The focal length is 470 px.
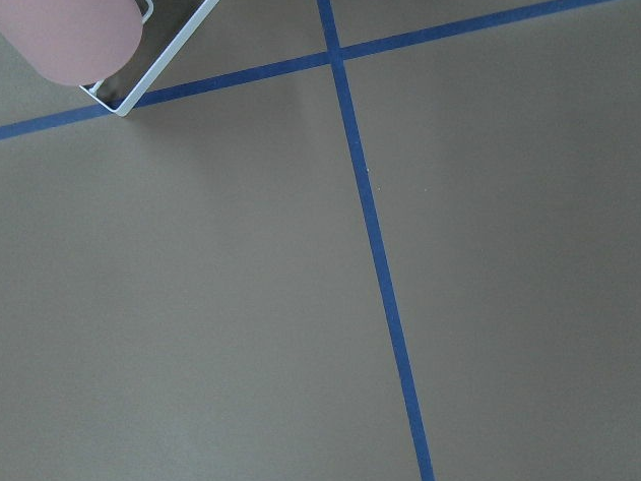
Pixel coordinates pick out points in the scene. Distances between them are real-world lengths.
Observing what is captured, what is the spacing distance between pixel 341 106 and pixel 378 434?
0.255 m

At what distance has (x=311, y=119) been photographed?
36.2cm

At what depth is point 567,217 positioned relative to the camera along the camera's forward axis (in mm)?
361

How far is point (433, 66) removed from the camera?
360 millimetres

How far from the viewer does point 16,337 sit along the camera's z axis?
367mm

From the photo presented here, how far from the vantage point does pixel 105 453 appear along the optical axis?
0.368 m

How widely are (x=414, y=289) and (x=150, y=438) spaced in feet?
0.776

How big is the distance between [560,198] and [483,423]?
0.183 meters

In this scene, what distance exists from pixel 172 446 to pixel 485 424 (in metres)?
0.244

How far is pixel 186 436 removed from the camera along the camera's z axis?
36.7 cm

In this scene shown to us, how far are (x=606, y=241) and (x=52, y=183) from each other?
42.9cm

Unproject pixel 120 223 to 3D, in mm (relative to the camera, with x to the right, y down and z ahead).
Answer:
(-154, -13, 365)

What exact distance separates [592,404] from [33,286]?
443 mm

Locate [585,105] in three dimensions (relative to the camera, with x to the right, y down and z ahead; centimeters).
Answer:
(20.1, -10.3, 35.9)

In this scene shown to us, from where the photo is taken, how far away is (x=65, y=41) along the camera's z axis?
0.268 metres

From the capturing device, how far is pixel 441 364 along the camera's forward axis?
0.365 metres

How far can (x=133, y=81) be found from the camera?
35.9cm

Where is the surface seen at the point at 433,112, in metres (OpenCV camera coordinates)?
(0.086, -0.097, 0.361)
